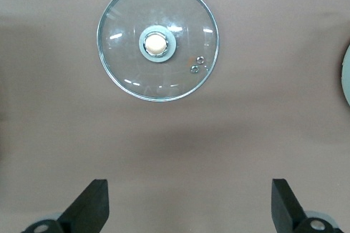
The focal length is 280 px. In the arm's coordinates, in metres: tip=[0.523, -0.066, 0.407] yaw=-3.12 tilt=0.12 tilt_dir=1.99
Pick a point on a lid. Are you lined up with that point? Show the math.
Lid: pixel (157, 42)
Where the gripper would land: (193, 72)
Error right in the picture ≈ -0.064 m
Error up in the picture ≈ 0.063 m
Picture right, in the arm's axes = (cos(yaw), sin(yaw)) = (cos(-3.12), sin(-3.12)) = (-1.000, -0.022)
Picture up, in the arm's axes = (-sin(yaw), cos(yaw)) = (0.022, -1.000)
Move = error right × picture right + error up × picture up = -0.064 × (-1.000, -0.022) + 0.063 × (0.022, -1.000) = (0.065, -0.062) m
New position = tip + move = (0.523, -0.066) + (0.065, -0.062) = (0.588, -0.128) m
Distance to move = √(0.065² + (-0.062)²) = 0.090 m
Lined up (within 0.02 m)? 0.090 ≥ 0.02, so no
